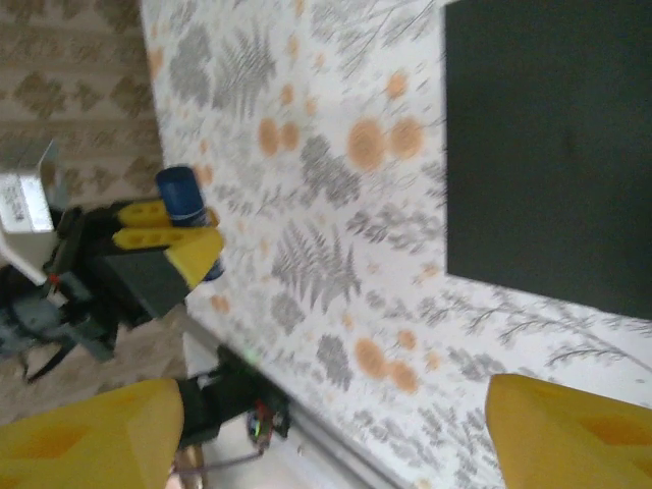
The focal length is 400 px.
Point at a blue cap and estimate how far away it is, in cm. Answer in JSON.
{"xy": [177, 183], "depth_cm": 24.2}
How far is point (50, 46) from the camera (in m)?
0.632
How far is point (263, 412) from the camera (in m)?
0.558
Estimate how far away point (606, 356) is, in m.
0.215
